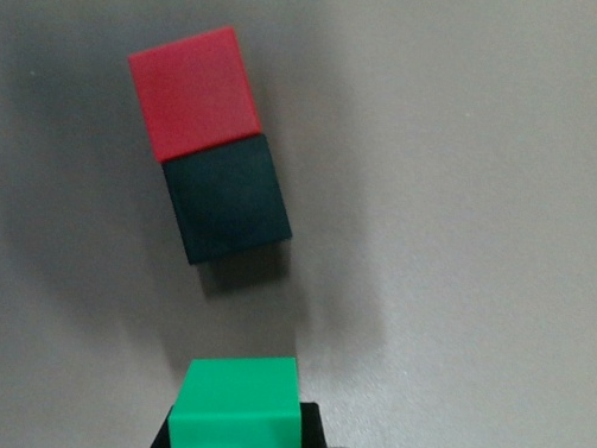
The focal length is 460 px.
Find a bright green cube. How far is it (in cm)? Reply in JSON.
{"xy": [236, 412], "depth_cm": 12.0}
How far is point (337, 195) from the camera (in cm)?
18.4
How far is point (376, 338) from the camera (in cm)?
18.7
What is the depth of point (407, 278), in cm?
18.6
